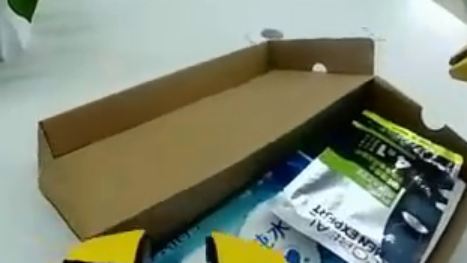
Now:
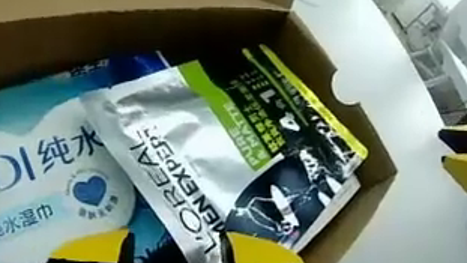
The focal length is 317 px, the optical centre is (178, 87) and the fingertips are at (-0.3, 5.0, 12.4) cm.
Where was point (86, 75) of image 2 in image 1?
[261, 188]
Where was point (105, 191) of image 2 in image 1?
[300, 256]
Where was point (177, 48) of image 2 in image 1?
[310, 140]
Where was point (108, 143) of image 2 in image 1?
[296, 225]
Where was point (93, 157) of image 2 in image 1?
[286, 238]
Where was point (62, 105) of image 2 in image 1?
[254, 213]
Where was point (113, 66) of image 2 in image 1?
[276, 175]
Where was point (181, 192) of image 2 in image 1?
[349, 239]
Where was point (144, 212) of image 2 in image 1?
[331, 260]
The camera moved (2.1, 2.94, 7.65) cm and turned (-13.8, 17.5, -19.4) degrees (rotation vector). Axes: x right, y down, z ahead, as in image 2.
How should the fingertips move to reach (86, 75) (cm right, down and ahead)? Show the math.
Same point in image 1: (261, 188)
Lens distortion: too large to triangulate
Estimated depth ≈ 16.4 cm
Right of the camera = (x - centre x) * depth / focal length = (86 - 178) * 16.4 / 317 = -4.8 cm
Down from the camera = (y - centre y) * depth / focal length = (75 - 87) * 16.4 / 317 = -0.6 cm
Offset = (right, down, depth) - fingertips = (-4.8, -0.6, 16.4) - (-0.3, 5.0, 12.4) = (-4.5, -5.6, 4.0) cm
Between the fingers? no
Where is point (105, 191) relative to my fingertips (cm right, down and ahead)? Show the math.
Same point in image 1: (300, 256)
Lens distortion: too large to triangulate
Estimated depth ≈ 14.0 cm
Right of the camera ≈ -3.4 cm
Down from the camera ≈ 4.8 cm
Offset = (right, down, depth) - fingertips = (-3.4, 4.8, 14.0) - (-0.3, 5.0, 12.4) = (-3.1, -0.2, 1.6) cm
Between the fingers? no
